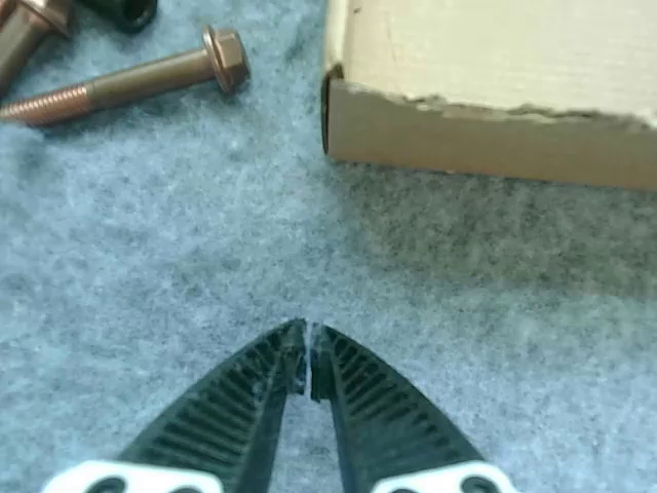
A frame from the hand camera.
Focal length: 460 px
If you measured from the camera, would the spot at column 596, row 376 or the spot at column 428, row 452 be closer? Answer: In the depth comparison of the spot at column 596, row 376 and the spot at column 428, row 452, the closer one is the spot at column 428, row 452.
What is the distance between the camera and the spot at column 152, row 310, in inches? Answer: The distance between the camera and the spot at column 152, row 310 comes out to 5.4 inches.
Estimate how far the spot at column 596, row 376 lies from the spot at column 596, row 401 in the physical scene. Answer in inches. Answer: A straight line from the spot at column 596, row 401 to the spot at column 596, row 376 would be 0.3 inches long.
